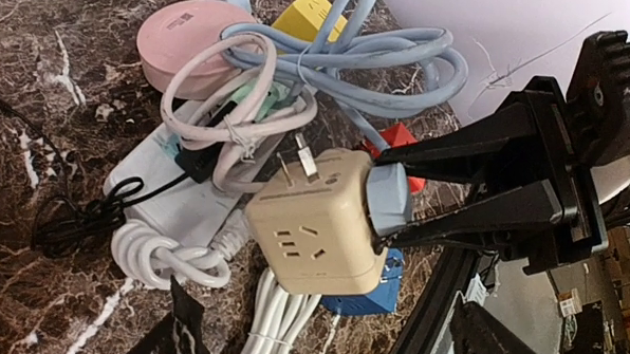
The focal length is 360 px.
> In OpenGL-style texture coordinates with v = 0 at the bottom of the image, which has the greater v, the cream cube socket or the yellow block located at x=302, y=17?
the yellow block
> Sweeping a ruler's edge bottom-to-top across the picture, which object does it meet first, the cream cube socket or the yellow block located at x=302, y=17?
the cream cube socket
